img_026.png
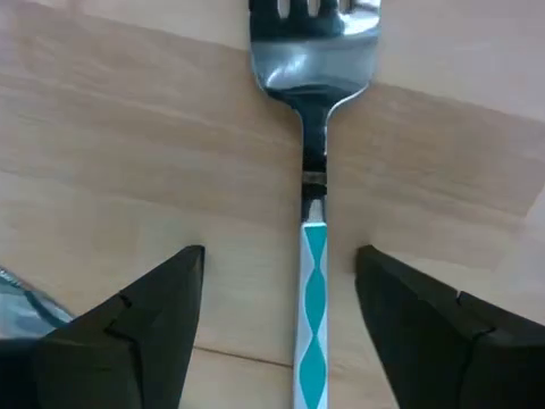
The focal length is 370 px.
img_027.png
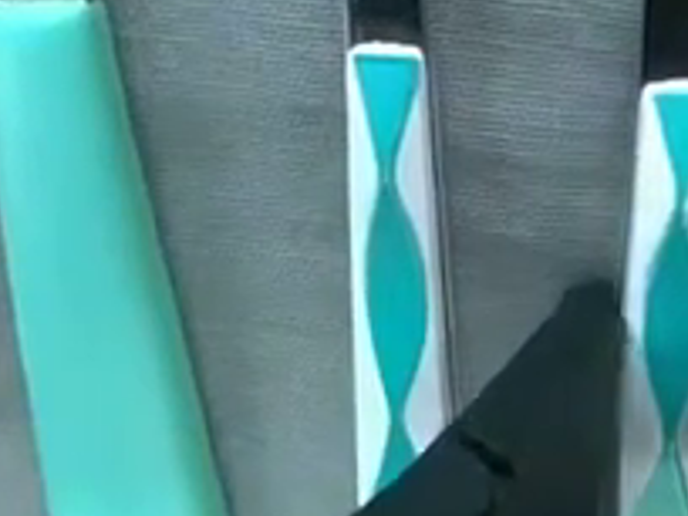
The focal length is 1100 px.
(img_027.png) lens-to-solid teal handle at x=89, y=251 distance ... 116 mm
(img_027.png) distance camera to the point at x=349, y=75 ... 101 mm
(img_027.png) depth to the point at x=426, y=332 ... 110 mm
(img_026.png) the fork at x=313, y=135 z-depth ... 93 mm
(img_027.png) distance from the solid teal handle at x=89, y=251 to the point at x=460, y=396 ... 40 mm
